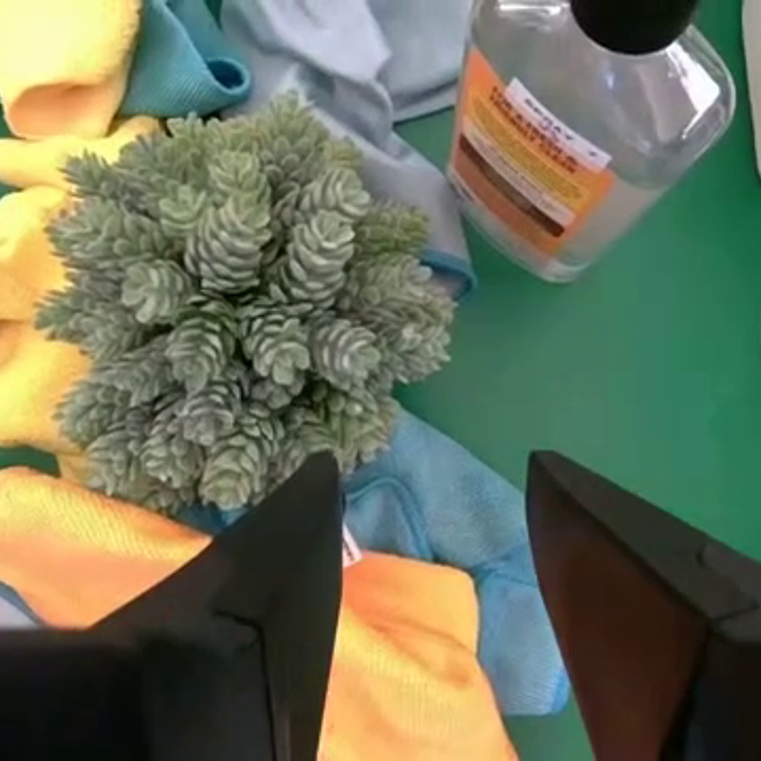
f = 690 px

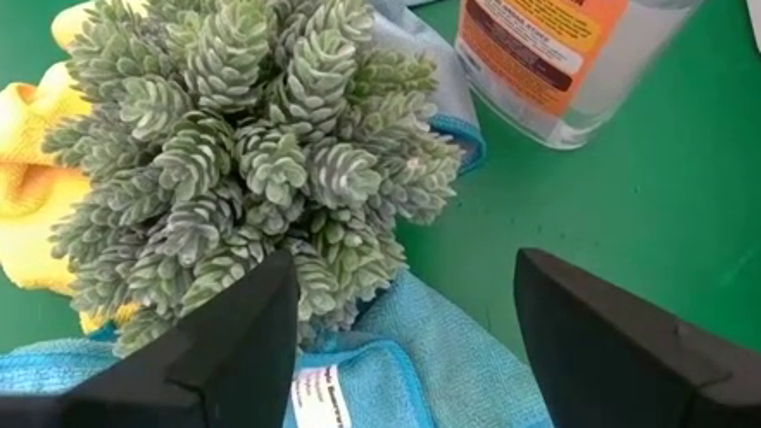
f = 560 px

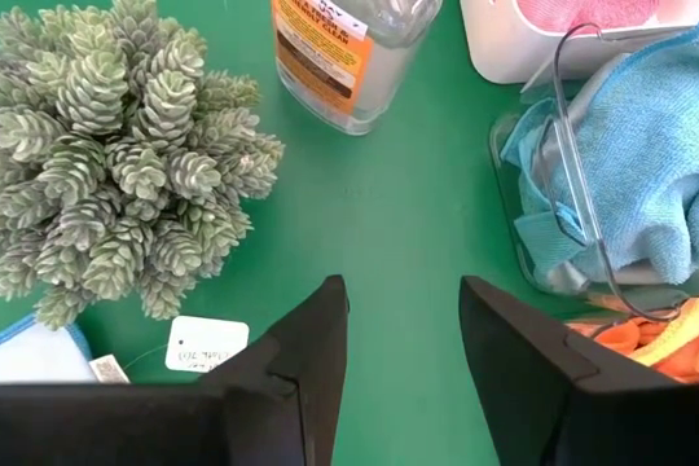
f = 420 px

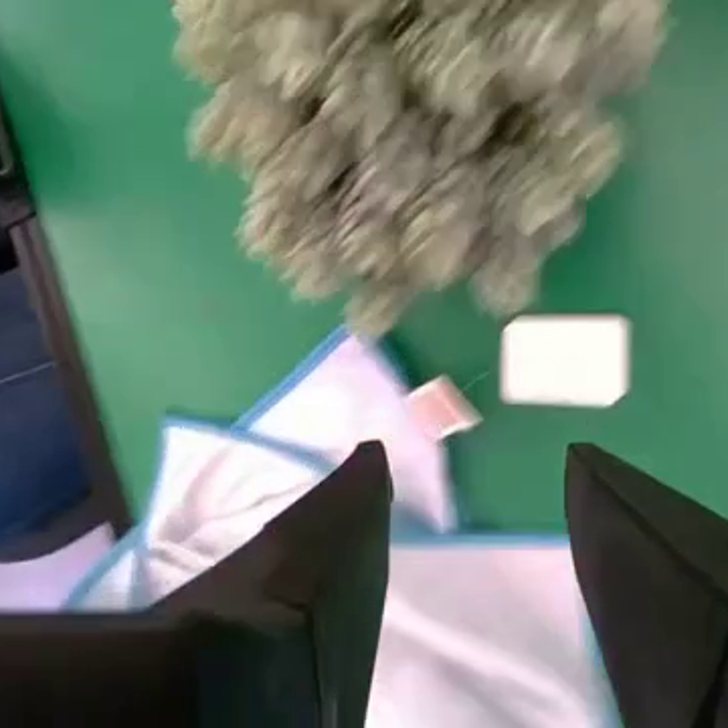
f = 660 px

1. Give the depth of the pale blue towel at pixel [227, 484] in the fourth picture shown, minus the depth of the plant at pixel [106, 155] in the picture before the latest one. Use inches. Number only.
6.8
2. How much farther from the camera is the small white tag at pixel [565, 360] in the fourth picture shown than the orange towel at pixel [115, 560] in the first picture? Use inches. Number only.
2.5
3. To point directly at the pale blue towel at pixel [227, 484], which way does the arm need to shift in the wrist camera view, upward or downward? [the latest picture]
down
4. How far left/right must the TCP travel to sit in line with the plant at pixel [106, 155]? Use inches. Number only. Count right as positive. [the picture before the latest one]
-4.5
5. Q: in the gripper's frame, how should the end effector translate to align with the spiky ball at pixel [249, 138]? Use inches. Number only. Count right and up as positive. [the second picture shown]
[-1.6, 0.5]
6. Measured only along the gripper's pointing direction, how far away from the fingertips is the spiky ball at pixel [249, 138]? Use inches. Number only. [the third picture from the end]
2.5
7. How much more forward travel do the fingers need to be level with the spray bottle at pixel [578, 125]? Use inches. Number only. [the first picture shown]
4.8
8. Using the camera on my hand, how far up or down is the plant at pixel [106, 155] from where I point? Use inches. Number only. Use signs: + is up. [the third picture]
1.0
